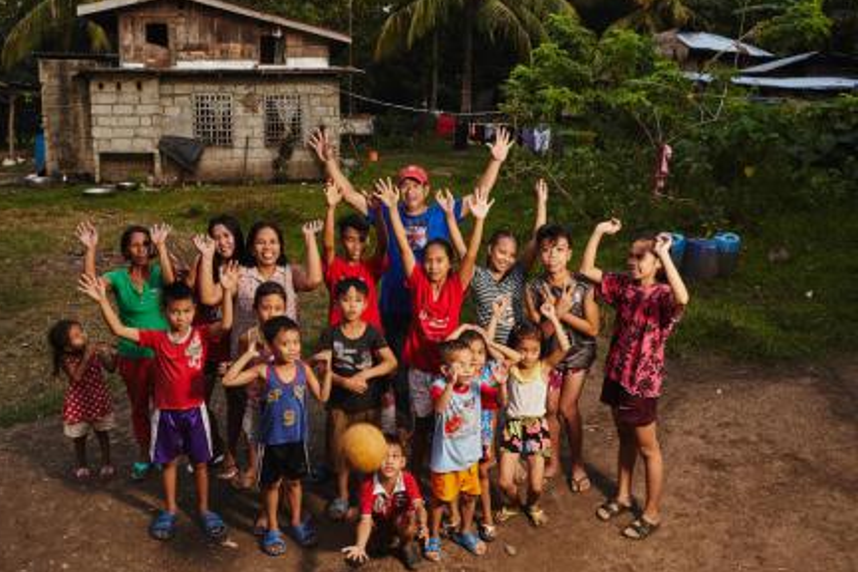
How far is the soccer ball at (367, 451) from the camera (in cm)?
392.0
